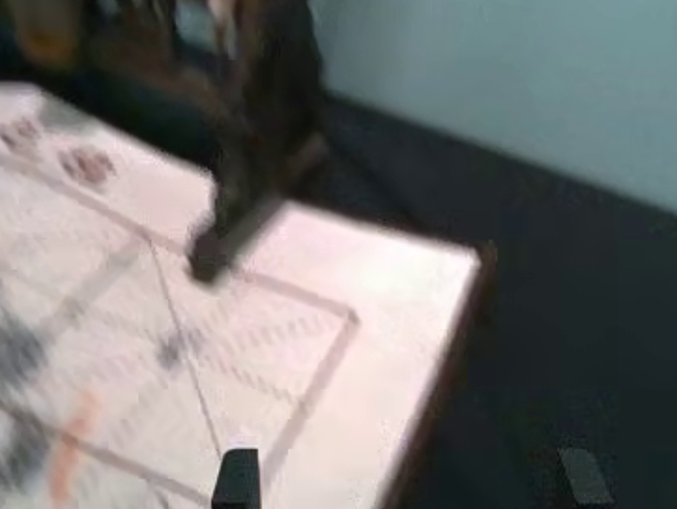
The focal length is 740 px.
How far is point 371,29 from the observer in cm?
40.5

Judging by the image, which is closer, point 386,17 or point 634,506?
point 634,506

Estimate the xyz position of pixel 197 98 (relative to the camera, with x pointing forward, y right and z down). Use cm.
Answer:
(31.8, -6.0, -6.7)

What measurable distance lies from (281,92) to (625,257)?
0.610ft

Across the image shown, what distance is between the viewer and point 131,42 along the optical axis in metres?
0.321

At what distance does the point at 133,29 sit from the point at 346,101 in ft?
0.474

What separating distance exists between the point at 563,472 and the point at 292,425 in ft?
0.422

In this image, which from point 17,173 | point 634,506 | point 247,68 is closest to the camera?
point 634,506

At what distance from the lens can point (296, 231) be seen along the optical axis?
1.117ft

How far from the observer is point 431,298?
1.032 feet

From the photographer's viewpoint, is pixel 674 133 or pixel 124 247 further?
pixel 674 133

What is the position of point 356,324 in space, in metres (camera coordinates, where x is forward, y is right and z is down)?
(0.301, 0.007, 0.028)

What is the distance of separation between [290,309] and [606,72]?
0.672 ft

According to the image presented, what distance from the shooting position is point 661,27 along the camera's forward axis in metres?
0.346

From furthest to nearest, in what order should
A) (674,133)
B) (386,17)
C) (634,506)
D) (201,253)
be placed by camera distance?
(386,17), (674,133), (201,253), (634,506)

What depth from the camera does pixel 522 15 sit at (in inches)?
14.54

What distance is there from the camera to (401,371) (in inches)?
11.28

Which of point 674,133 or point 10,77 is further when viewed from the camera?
point 10,77

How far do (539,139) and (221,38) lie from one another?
19.7 centimetres

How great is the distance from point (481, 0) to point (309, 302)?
18.5cm

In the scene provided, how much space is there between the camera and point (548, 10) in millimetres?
362

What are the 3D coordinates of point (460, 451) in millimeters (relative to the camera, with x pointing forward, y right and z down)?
(266, 44, 71)

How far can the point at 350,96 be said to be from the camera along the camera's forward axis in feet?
1.419
